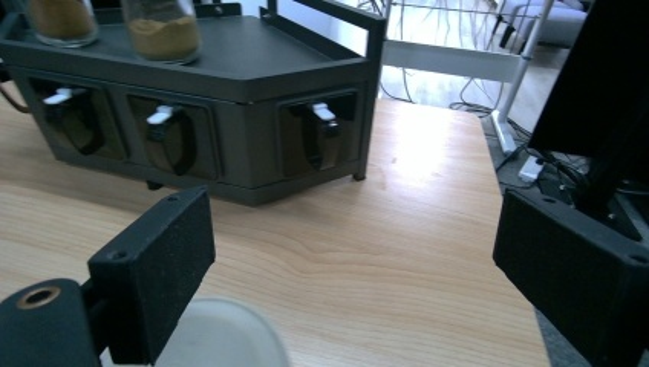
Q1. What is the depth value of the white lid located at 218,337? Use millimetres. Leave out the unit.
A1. 221

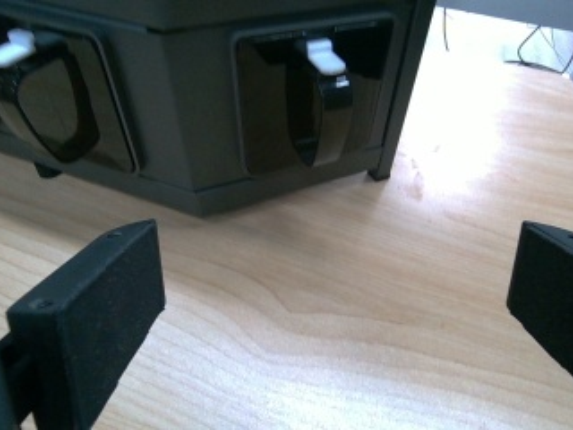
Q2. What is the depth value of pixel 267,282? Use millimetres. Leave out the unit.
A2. 206

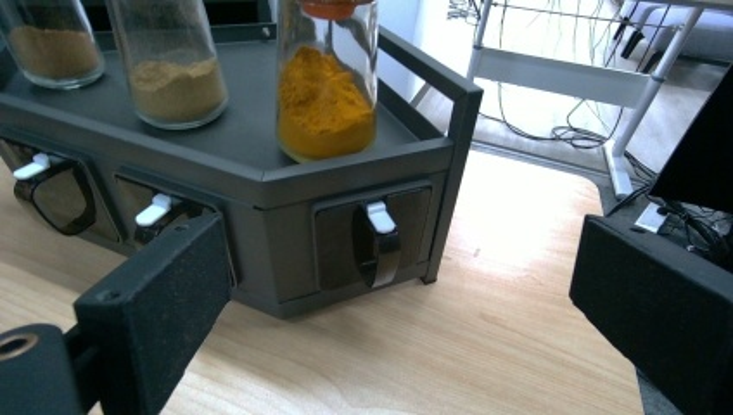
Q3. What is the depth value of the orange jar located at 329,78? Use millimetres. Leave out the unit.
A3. 199

